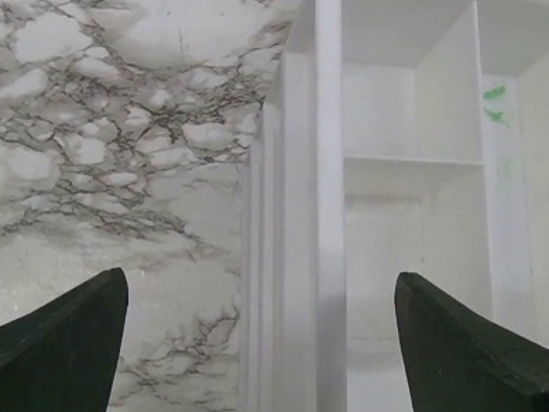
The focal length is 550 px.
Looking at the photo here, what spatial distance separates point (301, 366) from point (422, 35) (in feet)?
0.442

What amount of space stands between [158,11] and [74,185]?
0.158 metres

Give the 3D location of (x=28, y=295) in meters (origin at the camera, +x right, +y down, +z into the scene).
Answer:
(-0.177, 0.065, 0.400)

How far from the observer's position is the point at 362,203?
9.20 inches

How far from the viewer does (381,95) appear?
0.240 meters

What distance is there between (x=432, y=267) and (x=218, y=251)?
22.9 cm

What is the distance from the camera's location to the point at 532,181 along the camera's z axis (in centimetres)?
23.6

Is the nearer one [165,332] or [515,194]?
[515,194]

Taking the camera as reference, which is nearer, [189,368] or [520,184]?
[520,184]

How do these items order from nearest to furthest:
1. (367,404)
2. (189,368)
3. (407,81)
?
(367,404) < (407,81) < (189,368)

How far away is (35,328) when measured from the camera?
10.2cm

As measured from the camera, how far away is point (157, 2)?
0.457 m

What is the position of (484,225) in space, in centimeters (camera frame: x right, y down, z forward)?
(7.2, 0.7, 18.8)

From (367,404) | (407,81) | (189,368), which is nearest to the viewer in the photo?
(367,404)

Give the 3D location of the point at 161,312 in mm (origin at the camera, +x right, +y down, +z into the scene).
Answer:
(-83, 79, 410)

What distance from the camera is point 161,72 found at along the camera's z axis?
44.6 cm

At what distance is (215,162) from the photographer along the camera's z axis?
17.25 inches

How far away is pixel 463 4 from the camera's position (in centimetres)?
20.3

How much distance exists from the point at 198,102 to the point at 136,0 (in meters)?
0.100

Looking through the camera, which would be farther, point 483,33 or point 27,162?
point 27,162

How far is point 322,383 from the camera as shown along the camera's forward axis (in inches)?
6.33

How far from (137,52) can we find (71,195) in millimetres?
126

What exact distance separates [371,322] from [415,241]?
3.9 cm
